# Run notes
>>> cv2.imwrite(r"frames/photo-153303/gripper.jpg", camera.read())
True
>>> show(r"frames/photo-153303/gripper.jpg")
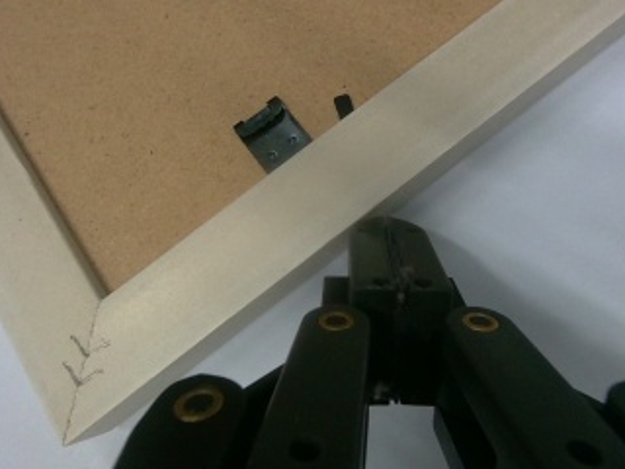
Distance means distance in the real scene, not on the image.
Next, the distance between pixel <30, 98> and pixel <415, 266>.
179 millimeters
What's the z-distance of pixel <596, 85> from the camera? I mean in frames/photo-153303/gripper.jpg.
135 millimeters
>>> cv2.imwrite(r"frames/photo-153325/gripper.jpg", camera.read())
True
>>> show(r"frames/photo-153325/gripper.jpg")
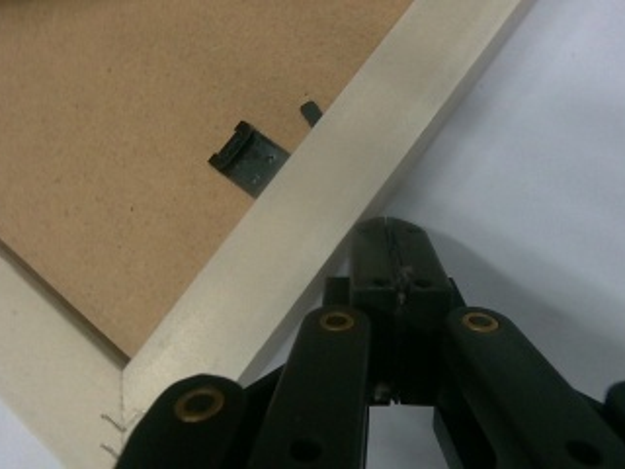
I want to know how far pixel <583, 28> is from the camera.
118 millimeters
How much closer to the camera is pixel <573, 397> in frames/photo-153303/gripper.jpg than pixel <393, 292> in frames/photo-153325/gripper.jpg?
23 millimeters
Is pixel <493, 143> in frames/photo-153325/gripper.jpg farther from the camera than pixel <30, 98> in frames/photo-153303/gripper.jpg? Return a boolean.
false
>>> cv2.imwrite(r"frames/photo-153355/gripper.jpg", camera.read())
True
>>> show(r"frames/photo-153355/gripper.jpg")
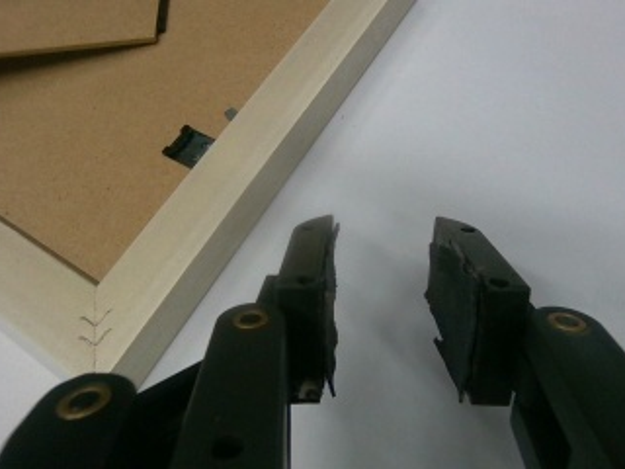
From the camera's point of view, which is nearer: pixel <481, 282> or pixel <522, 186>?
pixel <481, 282>
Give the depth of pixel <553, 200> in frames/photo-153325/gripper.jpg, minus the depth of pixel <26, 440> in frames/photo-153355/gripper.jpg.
57 millimeters
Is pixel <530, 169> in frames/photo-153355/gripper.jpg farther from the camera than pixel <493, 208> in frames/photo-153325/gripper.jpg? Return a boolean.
true
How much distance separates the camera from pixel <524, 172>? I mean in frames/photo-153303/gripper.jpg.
137 millimeters
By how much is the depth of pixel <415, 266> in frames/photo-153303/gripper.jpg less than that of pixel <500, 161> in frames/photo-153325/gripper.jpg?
32 millimeters
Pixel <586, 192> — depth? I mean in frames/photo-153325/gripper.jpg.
108 millimeters
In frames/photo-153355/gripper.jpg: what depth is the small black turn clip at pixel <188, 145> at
160 millimeters
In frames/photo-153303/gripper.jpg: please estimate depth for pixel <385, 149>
121 millimeters
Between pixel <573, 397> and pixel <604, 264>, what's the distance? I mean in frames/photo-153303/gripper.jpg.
97 millimeters
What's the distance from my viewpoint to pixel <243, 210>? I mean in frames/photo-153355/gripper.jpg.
146 millimeters
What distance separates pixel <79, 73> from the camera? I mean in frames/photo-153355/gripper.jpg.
188 millimeters
